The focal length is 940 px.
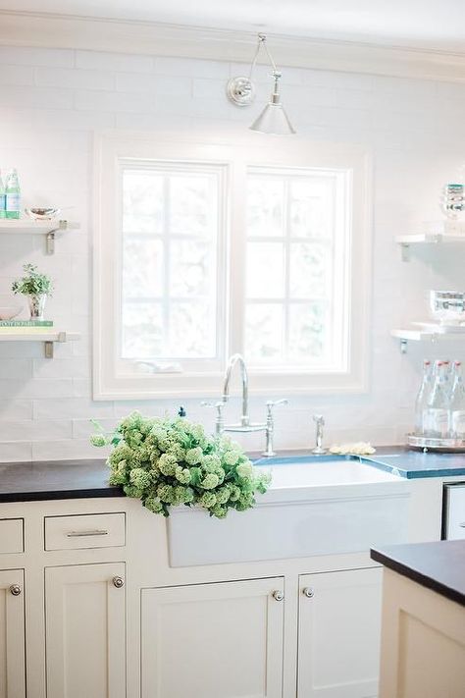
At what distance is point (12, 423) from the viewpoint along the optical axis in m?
3.54

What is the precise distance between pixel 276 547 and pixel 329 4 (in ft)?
6.18

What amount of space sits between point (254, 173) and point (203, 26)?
24.1 inches

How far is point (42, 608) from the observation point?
299 cm

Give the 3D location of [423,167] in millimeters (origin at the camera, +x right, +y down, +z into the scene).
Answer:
(816, -776, 4004)

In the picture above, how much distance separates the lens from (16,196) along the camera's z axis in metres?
3.36

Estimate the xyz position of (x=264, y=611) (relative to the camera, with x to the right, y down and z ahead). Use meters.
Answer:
(0.11, 0.89, 3.20)

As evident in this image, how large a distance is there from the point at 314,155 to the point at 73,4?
1.13 m

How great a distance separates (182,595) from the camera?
3.10 metres

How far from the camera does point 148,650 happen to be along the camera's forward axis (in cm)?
309

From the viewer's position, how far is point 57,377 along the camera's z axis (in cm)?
358

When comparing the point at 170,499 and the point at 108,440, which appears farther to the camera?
the point at 108,440

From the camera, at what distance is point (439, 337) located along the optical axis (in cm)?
375

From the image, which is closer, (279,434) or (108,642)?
(108,642)

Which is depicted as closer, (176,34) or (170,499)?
(170,499)

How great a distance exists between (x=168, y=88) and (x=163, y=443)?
4.79 feet

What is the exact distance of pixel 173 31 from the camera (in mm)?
3543

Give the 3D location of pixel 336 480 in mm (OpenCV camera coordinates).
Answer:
(413, 520, 3705)

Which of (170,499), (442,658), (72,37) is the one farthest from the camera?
(72,37)

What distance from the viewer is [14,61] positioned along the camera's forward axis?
11.4 ft

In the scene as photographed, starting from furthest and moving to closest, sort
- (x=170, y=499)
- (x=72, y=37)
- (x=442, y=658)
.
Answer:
(x=72, y=37)
(x=170, y=499)
(x=442, y=658)

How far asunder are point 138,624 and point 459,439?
1.57 m

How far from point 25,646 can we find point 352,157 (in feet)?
7.46
